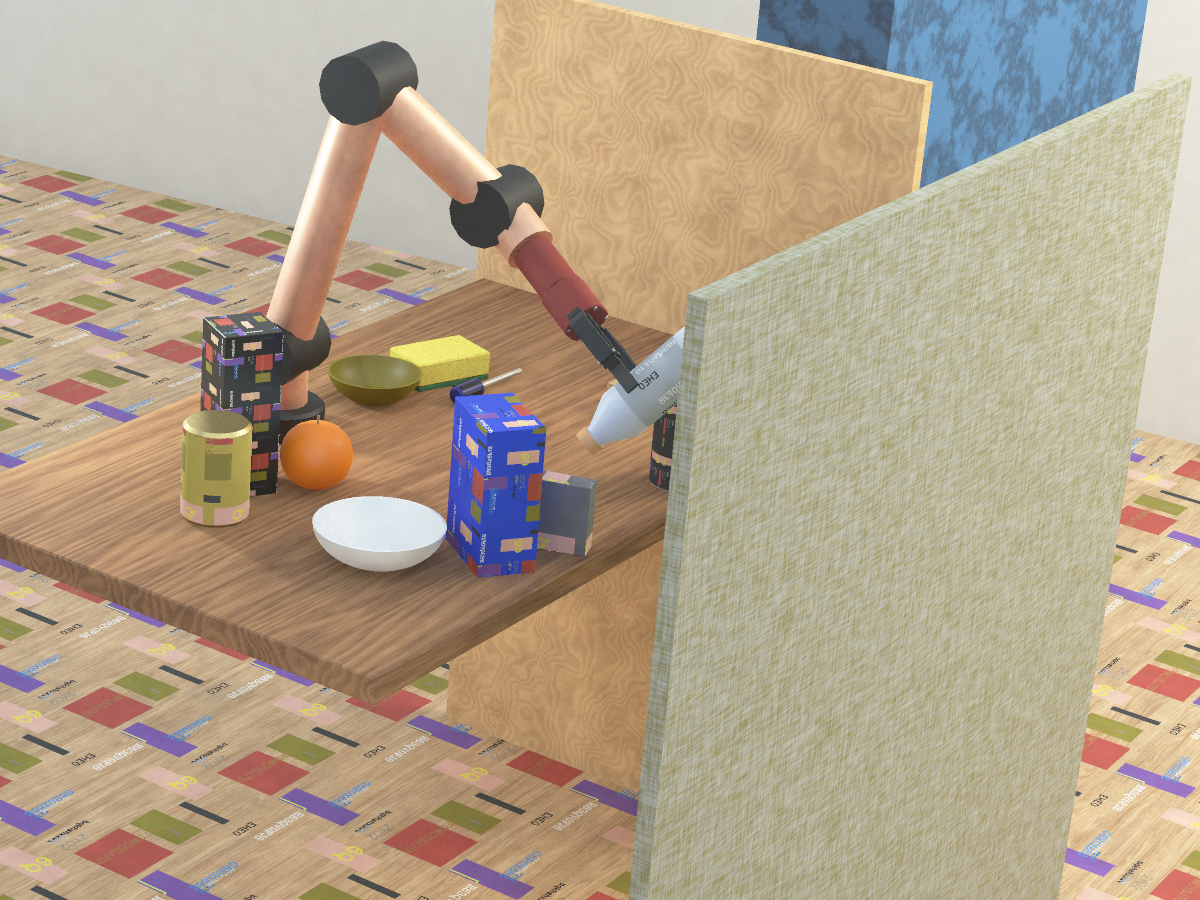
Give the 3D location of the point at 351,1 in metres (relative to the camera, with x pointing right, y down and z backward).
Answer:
(-0.508, -0.918, -6.002)

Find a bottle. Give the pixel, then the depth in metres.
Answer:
(641, 401), 3.171 metres

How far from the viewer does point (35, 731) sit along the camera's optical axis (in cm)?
410.8

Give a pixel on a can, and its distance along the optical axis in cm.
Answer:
(216,468), 313.0 cm

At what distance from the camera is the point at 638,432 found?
10.470 ft

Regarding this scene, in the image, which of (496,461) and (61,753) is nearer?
(496,461)

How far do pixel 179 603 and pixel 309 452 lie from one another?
1.017 ft

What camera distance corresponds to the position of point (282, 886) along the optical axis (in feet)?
12.407

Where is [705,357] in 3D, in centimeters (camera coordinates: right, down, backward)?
(9.1, -8.0, -253.7)

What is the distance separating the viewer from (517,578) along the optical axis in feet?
10.184

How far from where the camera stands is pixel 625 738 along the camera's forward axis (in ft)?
13.357

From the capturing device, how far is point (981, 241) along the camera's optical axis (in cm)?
297.6

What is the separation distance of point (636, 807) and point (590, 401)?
2.358 ft

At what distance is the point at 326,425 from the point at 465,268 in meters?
2.840

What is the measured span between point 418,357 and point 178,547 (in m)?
0.569

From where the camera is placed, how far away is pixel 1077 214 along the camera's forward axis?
3.177 meters

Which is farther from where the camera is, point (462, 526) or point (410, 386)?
point (410, 386)

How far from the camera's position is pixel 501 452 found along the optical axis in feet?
10.002

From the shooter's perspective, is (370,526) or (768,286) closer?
(768,286)
